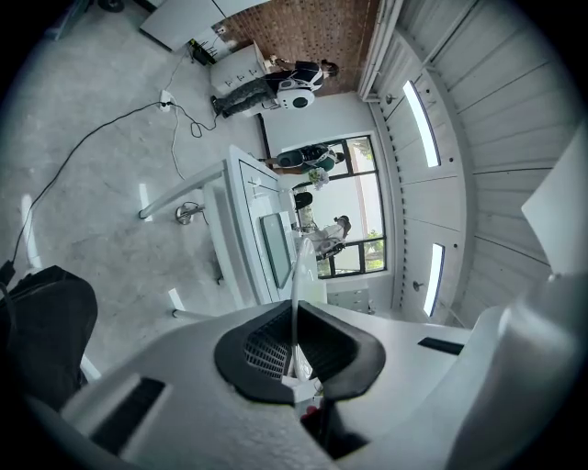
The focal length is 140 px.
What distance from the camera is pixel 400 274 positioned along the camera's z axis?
300.7 cm

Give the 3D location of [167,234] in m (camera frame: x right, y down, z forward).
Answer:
(-0.909, 0.007, 0.799)

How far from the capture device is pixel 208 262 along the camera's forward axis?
1.135 metres

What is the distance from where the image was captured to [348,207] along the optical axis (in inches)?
131.77

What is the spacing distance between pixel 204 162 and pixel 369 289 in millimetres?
4308

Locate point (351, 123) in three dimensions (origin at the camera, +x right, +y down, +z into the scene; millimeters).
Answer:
(1369, -2617, 2635)

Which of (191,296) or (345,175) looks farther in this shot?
(345,175)

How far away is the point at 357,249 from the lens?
350.9cm

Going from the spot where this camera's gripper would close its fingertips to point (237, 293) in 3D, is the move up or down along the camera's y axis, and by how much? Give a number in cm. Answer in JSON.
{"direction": "down", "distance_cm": 24.0}

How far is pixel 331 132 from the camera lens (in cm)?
277.5

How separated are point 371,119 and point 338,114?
0.817 meters

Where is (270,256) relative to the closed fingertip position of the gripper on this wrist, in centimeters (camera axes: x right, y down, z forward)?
(-10.4, 4.3, 45.9)

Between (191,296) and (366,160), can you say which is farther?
(366,160)

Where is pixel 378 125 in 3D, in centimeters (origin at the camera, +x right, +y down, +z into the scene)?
(194.8, -250.6, 241.8)

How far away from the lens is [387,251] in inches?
129.01

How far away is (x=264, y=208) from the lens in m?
0.606

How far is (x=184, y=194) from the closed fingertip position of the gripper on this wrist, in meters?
0.712

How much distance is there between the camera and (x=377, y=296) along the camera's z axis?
332.8 centimetres

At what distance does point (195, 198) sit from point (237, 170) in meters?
0.972

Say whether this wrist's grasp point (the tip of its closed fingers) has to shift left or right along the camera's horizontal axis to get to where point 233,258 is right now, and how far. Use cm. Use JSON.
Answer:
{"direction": "left", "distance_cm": 30.2}

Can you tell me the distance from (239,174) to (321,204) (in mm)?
3175

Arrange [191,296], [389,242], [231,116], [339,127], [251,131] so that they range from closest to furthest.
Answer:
[191,296] < [231,116] < [251,131] < [339,127] < [389,242]

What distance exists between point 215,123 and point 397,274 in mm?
4758

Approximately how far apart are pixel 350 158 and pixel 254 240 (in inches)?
140.51

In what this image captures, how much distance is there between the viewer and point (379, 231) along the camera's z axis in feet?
10.864

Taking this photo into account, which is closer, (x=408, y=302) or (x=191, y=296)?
(x=191, y=296)

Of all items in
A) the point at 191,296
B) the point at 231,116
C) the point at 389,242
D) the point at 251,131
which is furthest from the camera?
the point at 389,242
